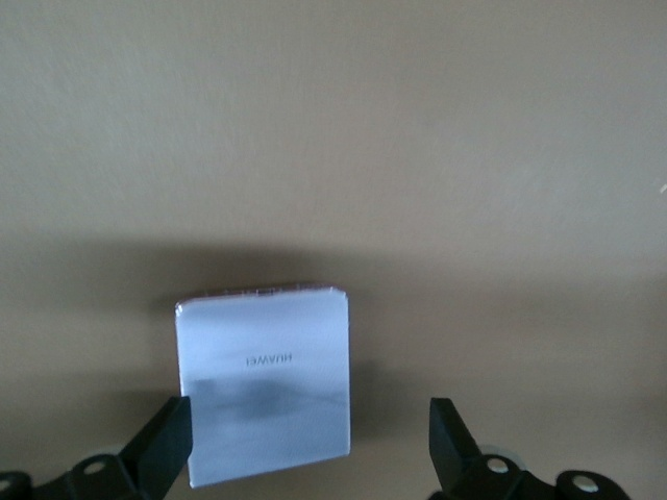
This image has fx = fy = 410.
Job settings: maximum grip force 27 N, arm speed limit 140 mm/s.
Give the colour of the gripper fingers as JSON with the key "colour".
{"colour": "black"}
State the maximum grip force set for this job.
27 N
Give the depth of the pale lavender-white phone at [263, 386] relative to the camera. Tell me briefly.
Close to 164 millimeters.
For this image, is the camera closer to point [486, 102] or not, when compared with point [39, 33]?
no
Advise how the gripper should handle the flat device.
Grip gently by its side edges.
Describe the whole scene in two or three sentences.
A pale, shiny, flat device with HUAWEI lettering lies on a plain beige-grey surface, near the left gripper finger. Two black gripper fingers reach in from the bottom corners of the view. Soft shadows fall across the surface around the device.
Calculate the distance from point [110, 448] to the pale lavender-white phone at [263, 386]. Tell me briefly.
It's about 75 millimeters.
